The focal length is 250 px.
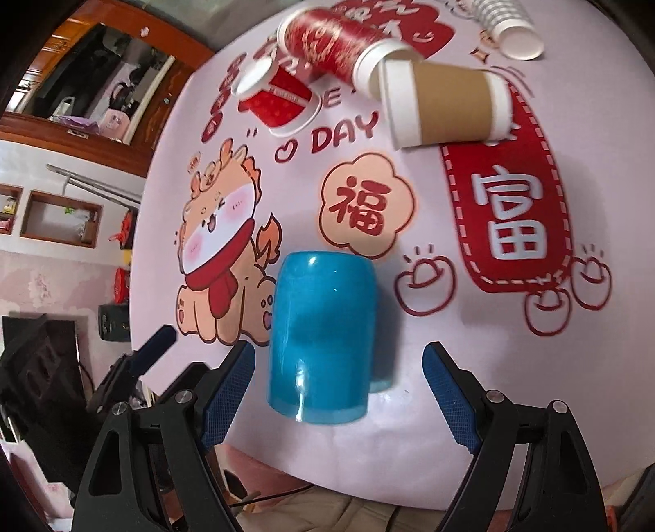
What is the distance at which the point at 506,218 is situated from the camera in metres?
0.143

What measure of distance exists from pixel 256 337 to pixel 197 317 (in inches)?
4.41

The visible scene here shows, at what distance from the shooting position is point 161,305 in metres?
0.339

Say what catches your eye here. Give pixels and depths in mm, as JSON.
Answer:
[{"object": "bench", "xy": [471, 360], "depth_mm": 148}, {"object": "blue cup", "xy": [324, 340], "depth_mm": 136}]

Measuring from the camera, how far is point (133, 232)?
1.041 metres

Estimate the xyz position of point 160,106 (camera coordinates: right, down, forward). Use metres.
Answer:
(-1.106, -1.082, 0.964)

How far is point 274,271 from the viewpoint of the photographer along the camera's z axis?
0.228m

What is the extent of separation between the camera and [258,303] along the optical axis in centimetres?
23.4

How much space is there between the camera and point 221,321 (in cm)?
26.0

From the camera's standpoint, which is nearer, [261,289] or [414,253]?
[414,253]

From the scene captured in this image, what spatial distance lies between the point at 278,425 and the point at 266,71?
338mm

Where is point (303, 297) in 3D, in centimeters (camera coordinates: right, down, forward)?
(-2.0, 0.9, 14.1)

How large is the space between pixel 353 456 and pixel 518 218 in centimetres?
22.9

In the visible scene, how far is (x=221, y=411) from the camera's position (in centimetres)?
7.6

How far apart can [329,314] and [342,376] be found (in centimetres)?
3.6

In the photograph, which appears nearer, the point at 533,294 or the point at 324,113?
the point at 533,294

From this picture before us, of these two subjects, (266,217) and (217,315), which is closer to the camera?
(266,217)

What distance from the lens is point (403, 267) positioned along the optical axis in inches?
6.91
